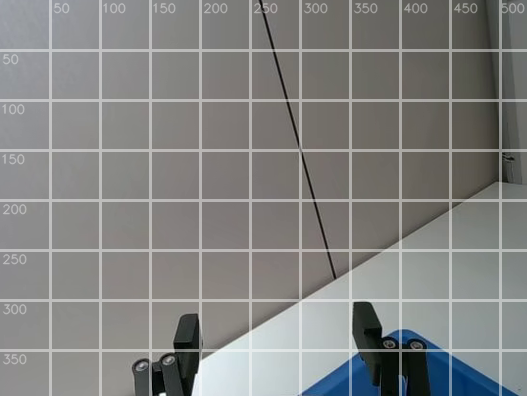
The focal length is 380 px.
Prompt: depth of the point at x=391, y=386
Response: ~14.1cm

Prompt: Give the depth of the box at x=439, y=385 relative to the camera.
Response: ~33.1cm

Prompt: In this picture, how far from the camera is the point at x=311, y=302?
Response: ~55.9cm

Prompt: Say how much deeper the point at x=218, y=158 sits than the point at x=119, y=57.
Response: ~7.1cm

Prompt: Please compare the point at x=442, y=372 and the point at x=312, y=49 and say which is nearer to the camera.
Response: the point at x=442, y=372

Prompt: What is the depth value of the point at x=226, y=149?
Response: ~49.4cm

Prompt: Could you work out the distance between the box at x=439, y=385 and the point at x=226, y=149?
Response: ~34.6cm

